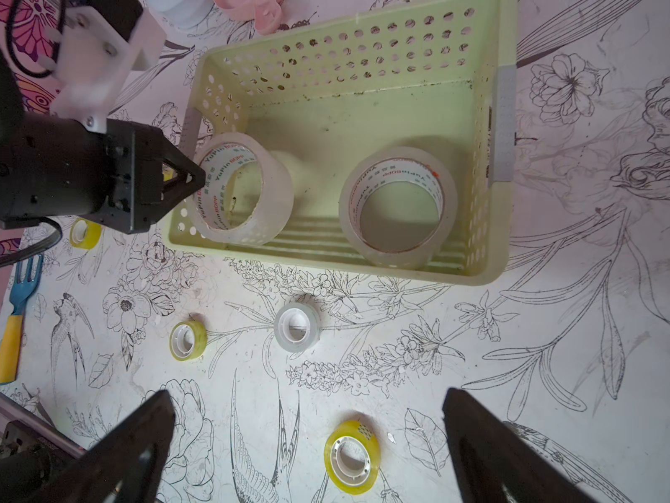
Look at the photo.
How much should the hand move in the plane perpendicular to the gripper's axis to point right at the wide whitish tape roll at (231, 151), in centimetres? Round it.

left by 8, then up by 4

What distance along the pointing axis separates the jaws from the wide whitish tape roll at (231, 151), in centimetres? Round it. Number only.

22

